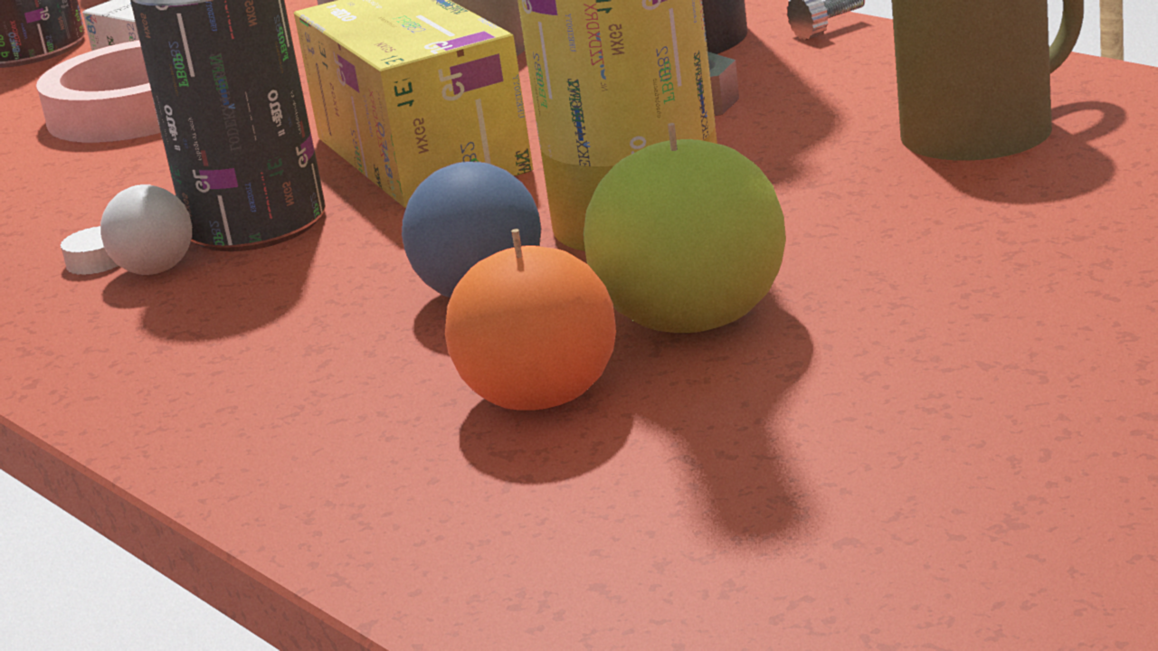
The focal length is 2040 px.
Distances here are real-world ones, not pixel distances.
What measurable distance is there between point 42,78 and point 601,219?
18.96 inches

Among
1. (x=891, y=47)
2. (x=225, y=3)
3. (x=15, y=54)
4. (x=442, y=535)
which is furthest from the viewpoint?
(x=15, y=54)

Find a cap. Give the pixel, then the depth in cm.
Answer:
(86, 252), 91.4 cm

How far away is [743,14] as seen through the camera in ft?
3.595

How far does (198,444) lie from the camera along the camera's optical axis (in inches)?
29.70

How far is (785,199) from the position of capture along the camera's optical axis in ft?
2.924

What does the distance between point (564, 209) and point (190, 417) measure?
18.9 cm

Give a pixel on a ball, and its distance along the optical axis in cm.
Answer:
(146, 230), 88.4 cm

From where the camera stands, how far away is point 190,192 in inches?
35.85

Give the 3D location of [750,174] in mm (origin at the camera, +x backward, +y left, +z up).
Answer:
(-760, -64, 56)

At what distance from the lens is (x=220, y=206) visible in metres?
0.907

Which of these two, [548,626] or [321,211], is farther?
[321,211]

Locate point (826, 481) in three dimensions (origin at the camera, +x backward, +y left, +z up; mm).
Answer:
(-671, -82, -51)

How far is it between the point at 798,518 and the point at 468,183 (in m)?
0.226

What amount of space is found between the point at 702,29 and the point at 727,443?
219 millimetres

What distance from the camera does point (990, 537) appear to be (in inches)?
24.74

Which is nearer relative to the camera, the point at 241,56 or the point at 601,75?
the point at 601,75

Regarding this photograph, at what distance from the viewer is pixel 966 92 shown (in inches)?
35.03

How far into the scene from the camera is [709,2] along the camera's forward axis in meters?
1.069
